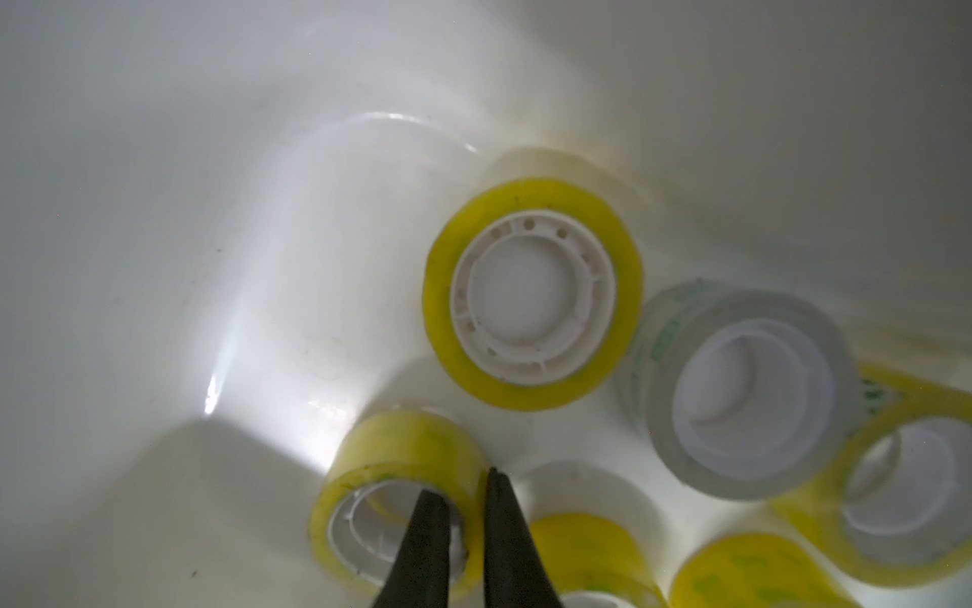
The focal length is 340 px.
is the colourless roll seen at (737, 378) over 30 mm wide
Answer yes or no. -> yes
